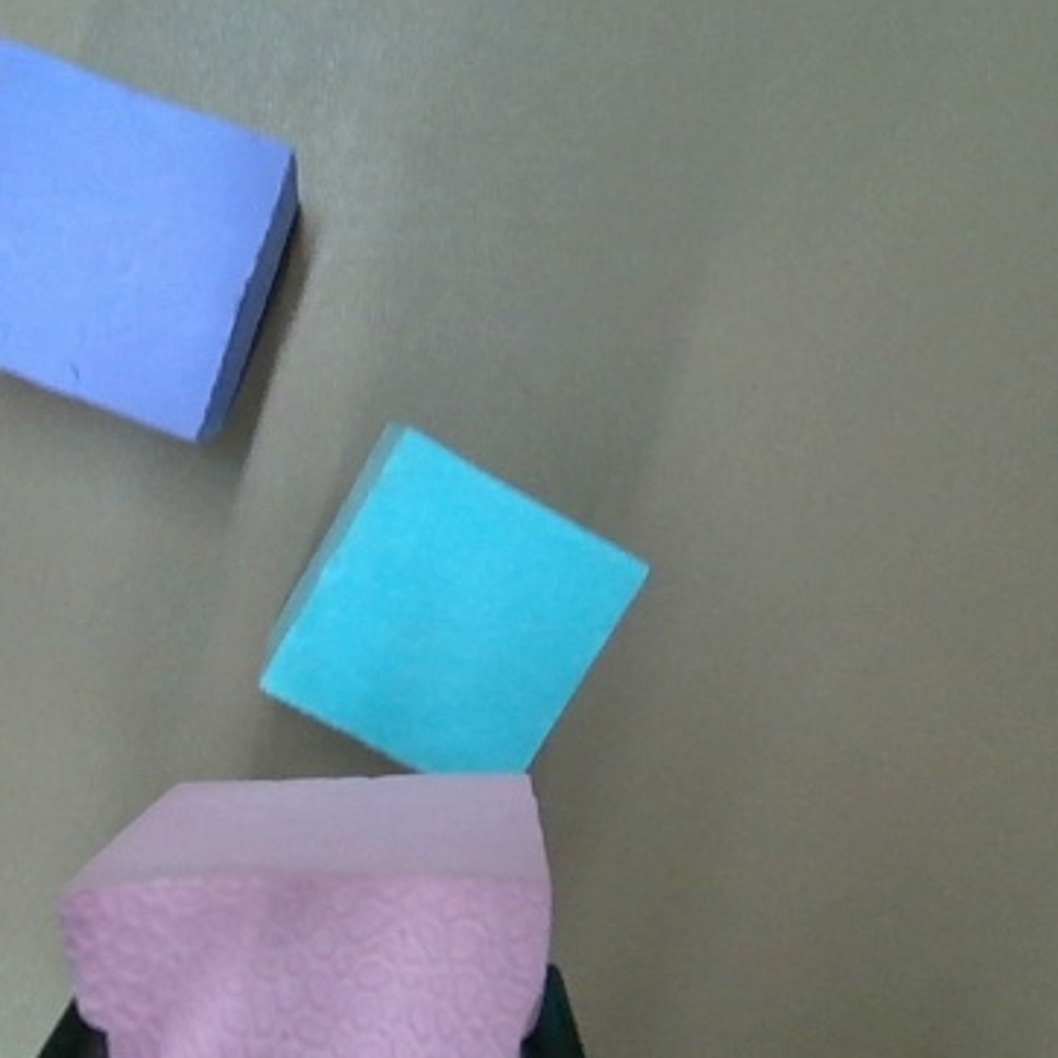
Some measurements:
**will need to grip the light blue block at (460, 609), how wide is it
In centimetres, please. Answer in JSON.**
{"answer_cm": 6.1}

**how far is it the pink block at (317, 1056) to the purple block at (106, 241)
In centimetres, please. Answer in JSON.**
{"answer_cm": 15.4}

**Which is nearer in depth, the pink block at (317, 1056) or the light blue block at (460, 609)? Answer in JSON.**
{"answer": "pink block"}

